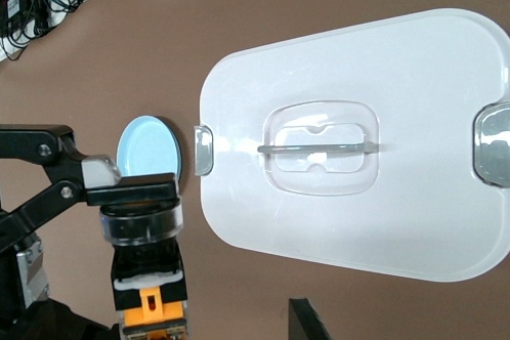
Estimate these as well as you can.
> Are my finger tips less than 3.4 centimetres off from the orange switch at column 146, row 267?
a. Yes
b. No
a. Yes
